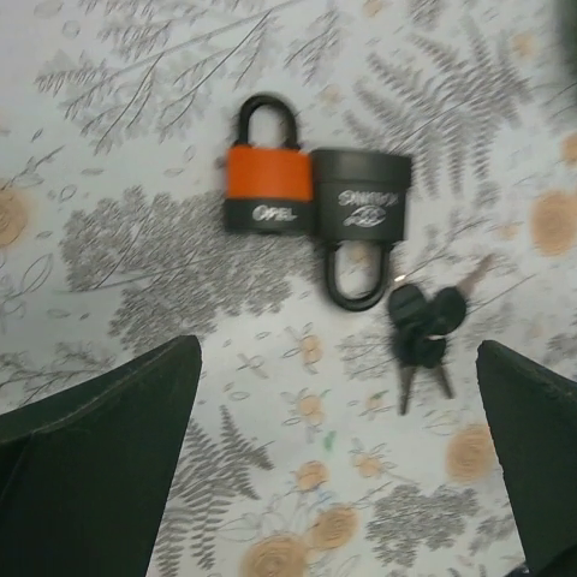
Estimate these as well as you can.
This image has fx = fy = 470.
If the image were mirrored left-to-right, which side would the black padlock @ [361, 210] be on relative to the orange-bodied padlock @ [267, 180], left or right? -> left
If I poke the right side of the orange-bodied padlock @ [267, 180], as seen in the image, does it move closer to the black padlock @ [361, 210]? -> no
